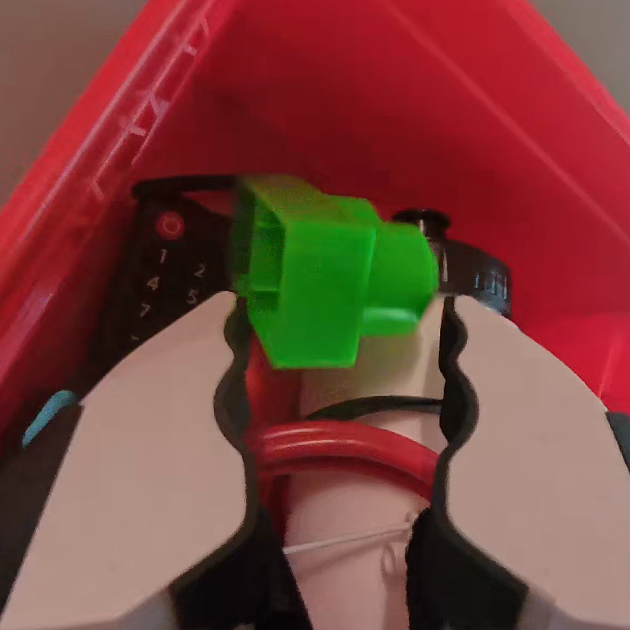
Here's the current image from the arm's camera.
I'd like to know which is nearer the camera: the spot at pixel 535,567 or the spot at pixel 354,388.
The nearer one is the spot at pixel 535,567.
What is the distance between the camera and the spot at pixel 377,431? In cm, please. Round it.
Close to 14 centimeters.
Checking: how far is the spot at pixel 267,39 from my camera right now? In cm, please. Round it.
Somewhere near 18 centimeters.
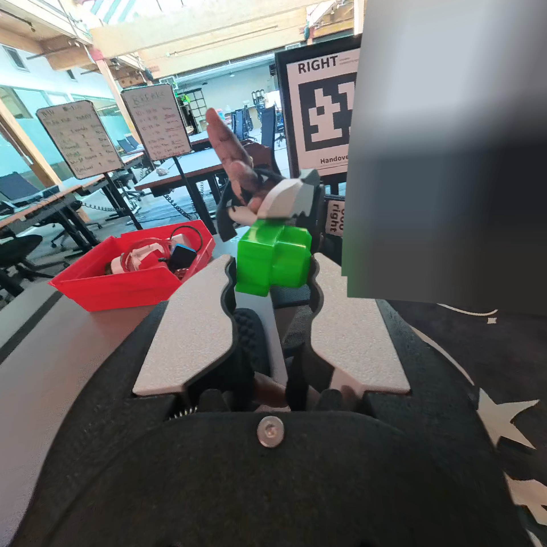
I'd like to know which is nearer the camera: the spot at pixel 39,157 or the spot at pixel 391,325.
The nearer one is the spot at pixel 391,325.
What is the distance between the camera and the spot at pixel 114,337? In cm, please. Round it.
Close to 46 centimeters.
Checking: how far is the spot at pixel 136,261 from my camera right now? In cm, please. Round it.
Somewhere near 55 centimeters.
